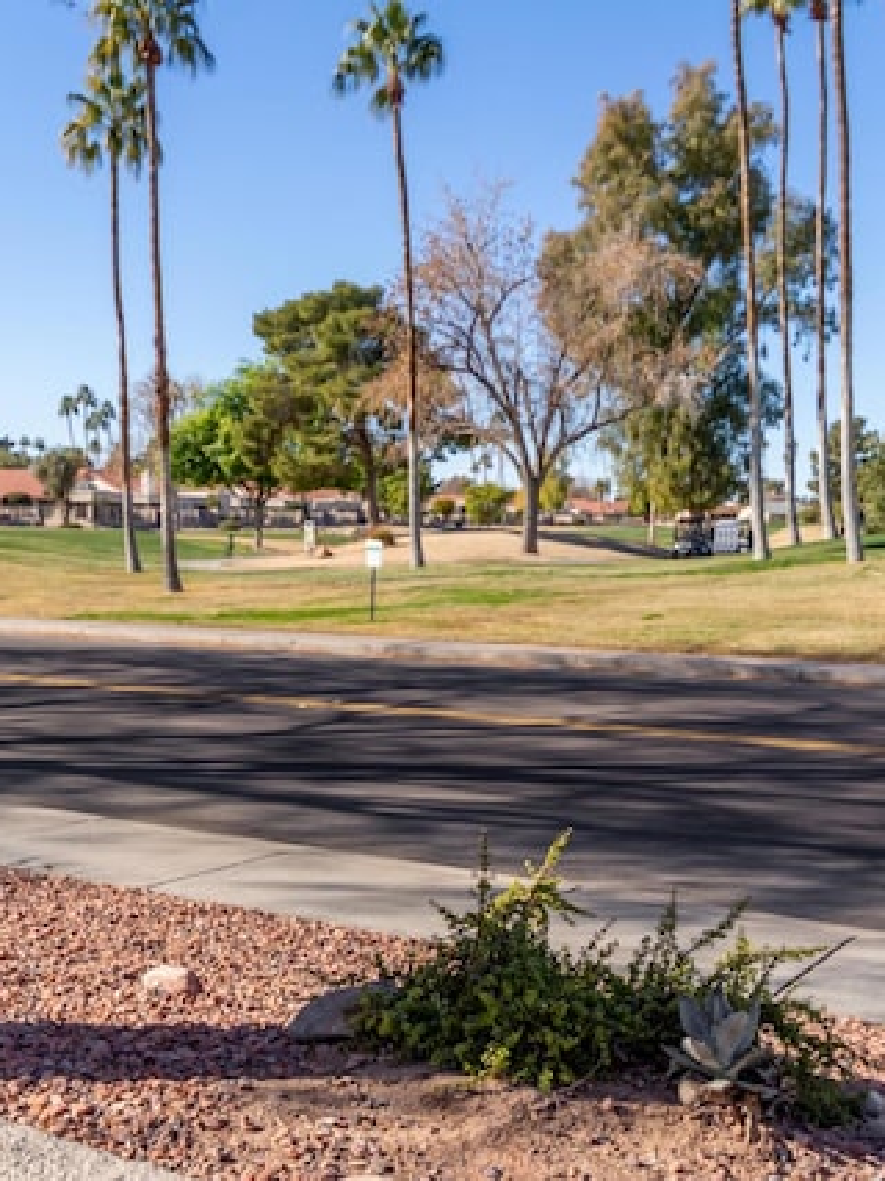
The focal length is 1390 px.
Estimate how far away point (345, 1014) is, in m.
4.066
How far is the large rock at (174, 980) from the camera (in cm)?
459.8
